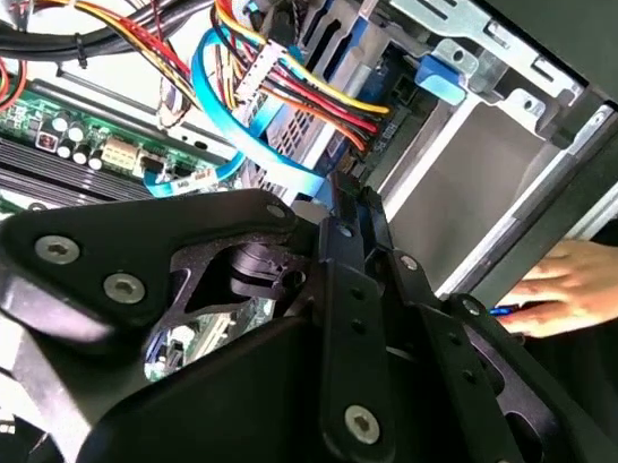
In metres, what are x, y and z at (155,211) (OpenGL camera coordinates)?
(-0.031, 0.004, -0.091)

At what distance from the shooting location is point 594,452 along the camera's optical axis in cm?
8.4

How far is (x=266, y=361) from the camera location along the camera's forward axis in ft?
0.252

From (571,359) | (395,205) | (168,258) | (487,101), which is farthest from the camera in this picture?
(571,359)

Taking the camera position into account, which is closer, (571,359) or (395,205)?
(395,205)

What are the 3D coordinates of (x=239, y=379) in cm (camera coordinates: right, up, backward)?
(-1.1, -2.4, -7.1)

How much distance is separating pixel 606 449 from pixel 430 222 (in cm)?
17.3

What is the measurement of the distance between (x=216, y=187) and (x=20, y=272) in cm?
25.4

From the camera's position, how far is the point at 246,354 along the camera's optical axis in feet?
0.251

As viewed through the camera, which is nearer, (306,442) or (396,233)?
(306,442)

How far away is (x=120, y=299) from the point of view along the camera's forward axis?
6.9 cm

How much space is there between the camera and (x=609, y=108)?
156 mm

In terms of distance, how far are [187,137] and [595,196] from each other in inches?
9.44

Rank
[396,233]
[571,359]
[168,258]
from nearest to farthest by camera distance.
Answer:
1. [168,258]
2. [396,233]
3. [571,359]

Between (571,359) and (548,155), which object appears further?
(571,359)

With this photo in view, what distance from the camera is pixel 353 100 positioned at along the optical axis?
0.147 metres

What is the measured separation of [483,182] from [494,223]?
44mm

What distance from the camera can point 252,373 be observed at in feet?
0.242

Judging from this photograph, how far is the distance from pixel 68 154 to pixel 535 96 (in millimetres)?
260

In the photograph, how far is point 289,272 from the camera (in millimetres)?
115

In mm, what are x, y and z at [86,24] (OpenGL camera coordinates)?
(-126, 117, -255)

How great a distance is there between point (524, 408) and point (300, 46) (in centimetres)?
20.1

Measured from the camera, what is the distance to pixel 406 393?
0.083 meters
